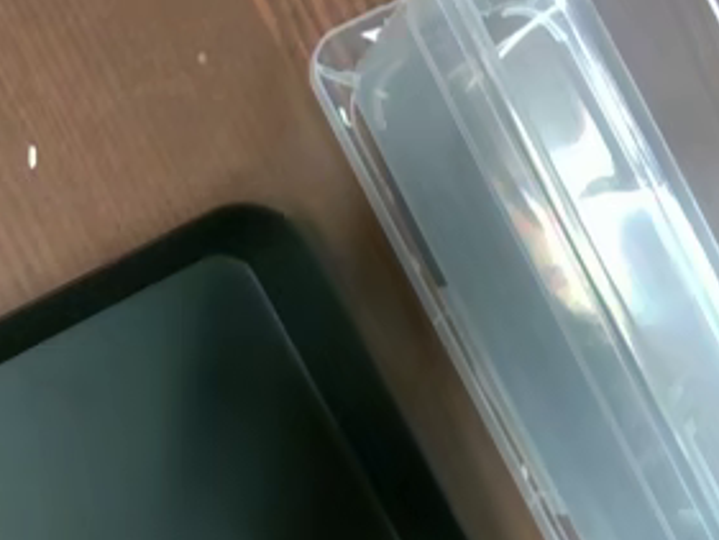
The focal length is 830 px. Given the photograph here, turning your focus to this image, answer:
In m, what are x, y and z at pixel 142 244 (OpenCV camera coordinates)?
(-0.080, -0.009, 0.301)

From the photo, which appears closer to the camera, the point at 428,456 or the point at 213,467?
the point at 213,467

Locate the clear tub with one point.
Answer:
[669,293]

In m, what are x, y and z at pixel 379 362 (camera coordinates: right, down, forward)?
(0.007, 0.036, 0.328)

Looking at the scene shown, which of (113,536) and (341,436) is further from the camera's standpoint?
(341,436)

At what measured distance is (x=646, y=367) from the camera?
0.836 ft

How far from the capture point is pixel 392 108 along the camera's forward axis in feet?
1.04

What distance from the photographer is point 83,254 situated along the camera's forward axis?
292 mm

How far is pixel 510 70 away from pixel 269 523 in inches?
8.53

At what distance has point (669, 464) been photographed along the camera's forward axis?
10.17 inches

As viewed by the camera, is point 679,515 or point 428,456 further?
point 428,456

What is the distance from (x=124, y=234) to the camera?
29.9 centimetres

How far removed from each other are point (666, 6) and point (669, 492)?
0.621ft

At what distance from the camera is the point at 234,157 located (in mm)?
320

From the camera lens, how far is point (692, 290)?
0.39 m

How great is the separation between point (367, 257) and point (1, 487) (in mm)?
160

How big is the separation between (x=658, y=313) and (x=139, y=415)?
23.1cm

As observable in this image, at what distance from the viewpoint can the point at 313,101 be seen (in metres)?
0.34
